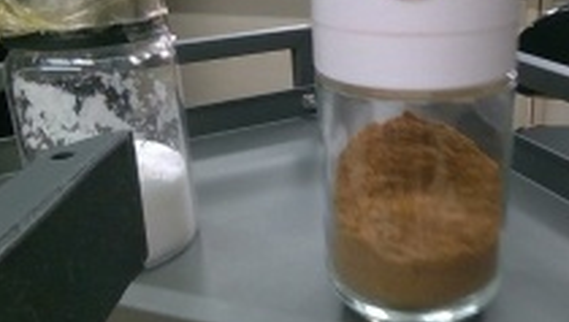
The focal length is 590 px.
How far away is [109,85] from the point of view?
0.22m

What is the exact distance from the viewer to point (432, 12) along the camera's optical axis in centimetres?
14.6

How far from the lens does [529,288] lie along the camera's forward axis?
20.5 cm

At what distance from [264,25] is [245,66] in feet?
0.47

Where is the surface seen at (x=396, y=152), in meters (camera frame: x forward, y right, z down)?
(0.166, 0.032, -0.002)

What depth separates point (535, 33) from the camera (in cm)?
76.7

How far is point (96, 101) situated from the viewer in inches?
8.81

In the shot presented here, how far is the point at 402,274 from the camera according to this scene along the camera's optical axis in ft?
0.59

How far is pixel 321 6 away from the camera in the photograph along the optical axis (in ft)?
0.54

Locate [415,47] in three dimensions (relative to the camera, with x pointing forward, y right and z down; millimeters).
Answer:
(150, 35, -30)

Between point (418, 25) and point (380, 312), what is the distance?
9.3 centimetres

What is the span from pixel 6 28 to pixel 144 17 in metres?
0.05

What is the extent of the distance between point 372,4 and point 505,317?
0.373 feet

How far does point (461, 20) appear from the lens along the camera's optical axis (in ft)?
0.48

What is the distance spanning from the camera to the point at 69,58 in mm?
218

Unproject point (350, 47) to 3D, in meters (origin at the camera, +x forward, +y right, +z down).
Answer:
(0.159, 0.018, -0.031)

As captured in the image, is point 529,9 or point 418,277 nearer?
point 418,277

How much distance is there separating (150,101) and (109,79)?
18 millimetres

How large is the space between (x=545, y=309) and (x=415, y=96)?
9.4cm
